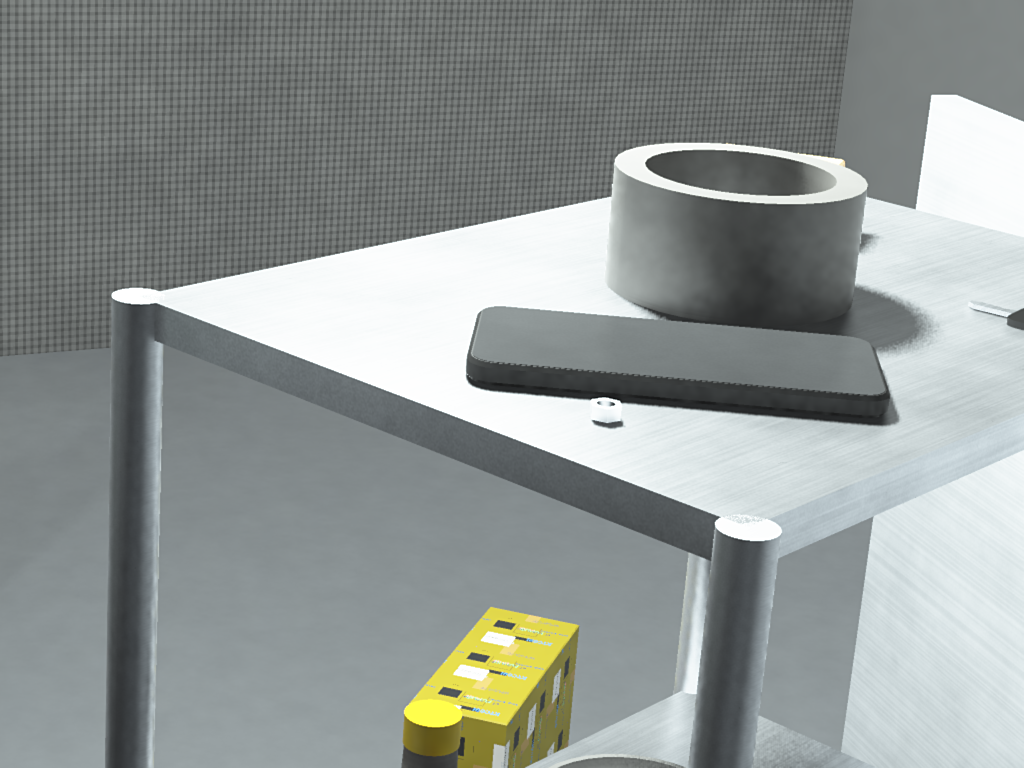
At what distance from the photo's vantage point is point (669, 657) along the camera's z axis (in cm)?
346.3

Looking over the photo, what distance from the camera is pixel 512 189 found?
16.571 feet

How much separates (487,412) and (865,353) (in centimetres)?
15.0

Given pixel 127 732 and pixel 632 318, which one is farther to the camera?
pixel 127 732

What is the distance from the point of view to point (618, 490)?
0.662 metres

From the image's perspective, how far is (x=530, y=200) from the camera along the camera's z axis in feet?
16.675

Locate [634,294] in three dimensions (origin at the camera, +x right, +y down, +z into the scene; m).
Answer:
(0.048, -0.035, 0.840)

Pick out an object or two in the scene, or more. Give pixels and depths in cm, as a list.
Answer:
- phone (677,361): 74.8 cm
- nut (605,410): 70.5 cm

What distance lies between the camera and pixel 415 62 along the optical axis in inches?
190.22

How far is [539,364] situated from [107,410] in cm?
370.4

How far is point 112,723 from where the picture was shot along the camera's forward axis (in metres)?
0.850

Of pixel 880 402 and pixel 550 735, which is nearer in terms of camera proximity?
pixel 880 402

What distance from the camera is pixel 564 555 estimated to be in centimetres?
382.1

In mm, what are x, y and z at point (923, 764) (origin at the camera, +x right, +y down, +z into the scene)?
(298, 276, 1568)

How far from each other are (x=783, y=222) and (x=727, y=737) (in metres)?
0.240

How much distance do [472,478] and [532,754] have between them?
107.54 inches

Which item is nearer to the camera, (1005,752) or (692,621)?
(692,621)

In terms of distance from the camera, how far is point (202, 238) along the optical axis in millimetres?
4734
